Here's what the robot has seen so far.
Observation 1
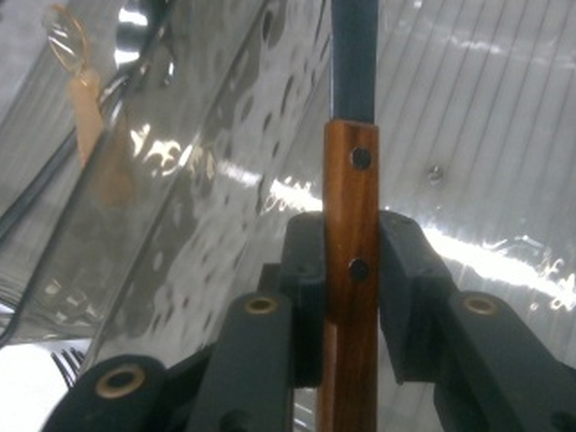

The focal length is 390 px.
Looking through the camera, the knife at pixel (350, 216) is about 79mm away.
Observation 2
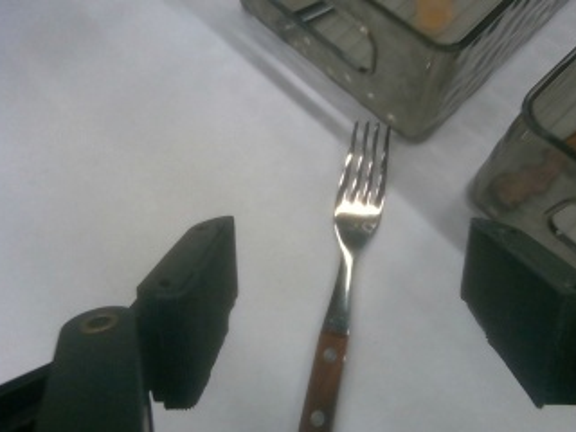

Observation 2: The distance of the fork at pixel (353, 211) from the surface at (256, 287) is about 63mm.
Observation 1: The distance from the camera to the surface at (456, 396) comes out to 62mm.
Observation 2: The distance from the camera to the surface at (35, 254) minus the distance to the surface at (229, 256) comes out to 124mm.
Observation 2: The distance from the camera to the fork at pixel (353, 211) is 202mm.
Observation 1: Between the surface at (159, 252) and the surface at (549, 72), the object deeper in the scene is the surface at (549, 72).
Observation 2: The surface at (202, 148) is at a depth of 226mm.
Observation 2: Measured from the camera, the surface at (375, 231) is 197mm away.
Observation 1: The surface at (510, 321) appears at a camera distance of 61mm.
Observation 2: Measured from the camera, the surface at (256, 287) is 197mm away.
